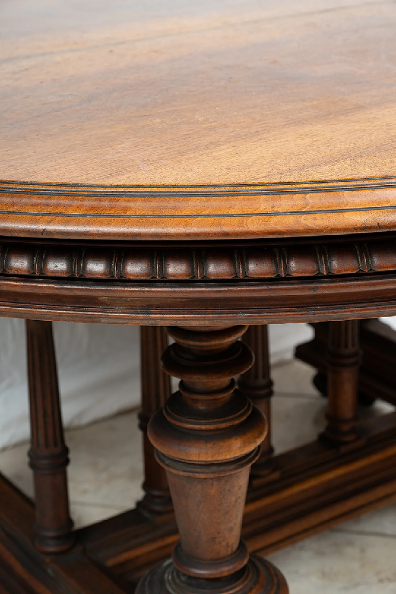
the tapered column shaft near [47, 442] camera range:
189 centimetres
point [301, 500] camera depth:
207 centimetres
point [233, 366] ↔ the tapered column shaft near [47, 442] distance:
48 centimetres
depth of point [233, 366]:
154 centimetres
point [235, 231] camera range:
122 centimetres
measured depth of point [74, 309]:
130 centimetres
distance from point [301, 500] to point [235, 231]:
97 centimetres
